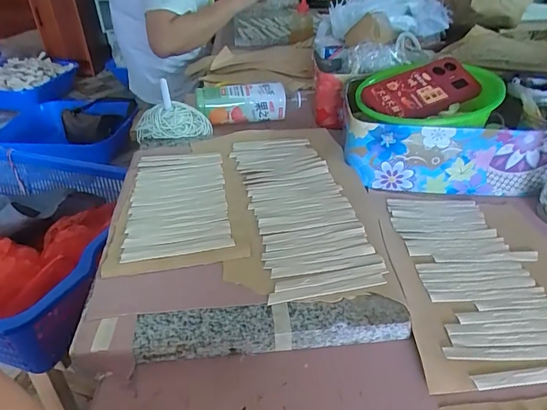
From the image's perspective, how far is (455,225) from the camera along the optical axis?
0.518 m

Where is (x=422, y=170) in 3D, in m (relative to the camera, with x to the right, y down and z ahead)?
(0.199, -0.047, 0.563)

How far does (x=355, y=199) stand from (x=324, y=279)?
15.0cm

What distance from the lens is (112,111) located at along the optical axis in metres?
2.236

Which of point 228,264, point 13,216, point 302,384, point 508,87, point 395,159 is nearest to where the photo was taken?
point 302,384

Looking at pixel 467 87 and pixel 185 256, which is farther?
pixel 467 87

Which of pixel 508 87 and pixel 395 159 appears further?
pixel 508 87

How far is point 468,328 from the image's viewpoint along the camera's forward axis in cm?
39.6

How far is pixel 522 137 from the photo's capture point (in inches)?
20.47

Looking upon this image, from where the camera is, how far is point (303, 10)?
1130mm

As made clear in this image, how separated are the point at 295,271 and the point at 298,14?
2.984ft

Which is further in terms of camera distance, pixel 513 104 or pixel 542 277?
pixel 513 104

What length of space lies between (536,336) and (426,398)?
0.132 meters

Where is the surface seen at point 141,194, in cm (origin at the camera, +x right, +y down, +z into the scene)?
(-16.9, -1.4, 54.0)

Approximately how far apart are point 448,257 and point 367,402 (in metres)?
0.207

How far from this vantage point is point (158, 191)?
546 millimetres

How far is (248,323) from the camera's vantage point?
0.378 m

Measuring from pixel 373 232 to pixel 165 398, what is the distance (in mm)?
273

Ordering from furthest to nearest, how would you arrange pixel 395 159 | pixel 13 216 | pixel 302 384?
1. pixel 13 216
2. pixel 395 159
3. pixel 302 384

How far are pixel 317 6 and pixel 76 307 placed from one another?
1250 mm

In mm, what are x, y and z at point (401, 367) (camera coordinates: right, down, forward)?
(111, 140, 364)

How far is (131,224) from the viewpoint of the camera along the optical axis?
48.2 cm

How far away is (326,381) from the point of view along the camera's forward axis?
35.6cm
